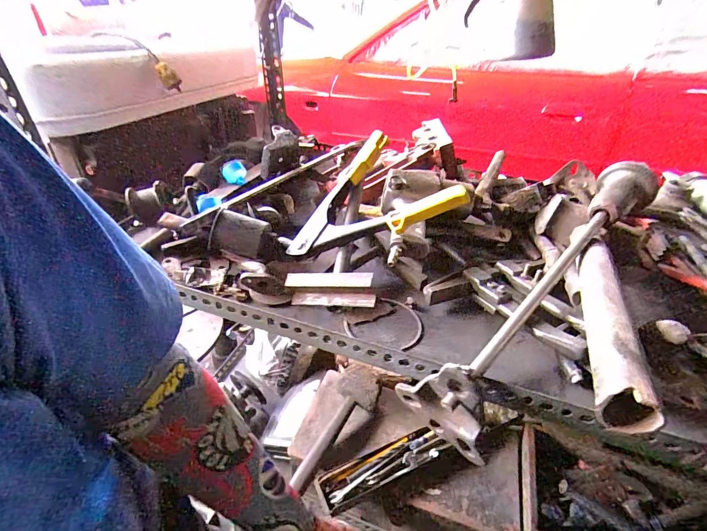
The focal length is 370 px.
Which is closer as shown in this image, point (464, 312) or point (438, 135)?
point (464, 312)

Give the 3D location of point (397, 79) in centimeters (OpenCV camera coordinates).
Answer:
(22.8, -97.5, 191.6)

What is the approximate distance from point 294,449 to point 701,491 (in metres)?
0.700

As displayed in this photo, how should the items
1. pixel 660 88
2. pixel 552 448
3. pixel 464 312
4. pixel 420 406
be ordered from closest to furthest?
1. pixel 420 406
2. pixel 464 312
3. pixel 552 448
4. pixel 660 88

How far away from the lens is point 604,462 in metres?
0.681

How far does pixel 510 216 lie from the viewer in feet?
2.084

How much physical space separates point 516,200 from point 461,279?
21.7cm

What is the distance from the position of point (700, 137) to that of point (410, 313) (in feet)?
6.234

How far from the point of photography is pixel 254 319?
1.539ft

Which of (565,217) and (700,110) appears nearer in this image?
(565,217)

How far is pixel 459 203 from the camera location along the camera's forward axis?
44.6cm

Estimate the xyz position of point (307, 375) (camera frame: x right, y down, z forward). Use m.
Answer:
(-0.117, 0.276, 0.921)

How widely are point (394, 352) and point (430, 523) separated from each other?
1.282ft

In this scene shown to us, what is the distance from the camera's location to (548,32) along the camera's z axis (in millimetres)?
678

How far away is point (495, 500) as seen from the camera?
618 mm

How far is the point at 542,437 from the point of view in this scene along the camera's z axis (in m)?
0.727

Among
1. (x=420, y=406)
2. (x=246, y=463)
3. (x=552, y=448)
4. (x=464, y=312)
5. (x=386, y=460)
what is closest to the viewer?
(x=246, y=463)

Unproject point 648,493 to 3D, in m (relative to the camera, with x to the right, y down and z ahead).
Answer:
(0.521, 0.402, 0.644)

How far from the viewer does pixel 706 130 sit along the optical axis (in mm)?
1560

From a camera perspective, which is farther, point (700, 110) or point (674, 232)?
point (700, 110)

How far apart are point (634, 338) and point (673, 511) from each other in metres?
0.541

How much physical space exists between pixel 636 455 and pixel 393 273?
57.8 cm

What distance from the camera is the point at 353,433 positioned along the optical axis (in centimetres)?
70.8
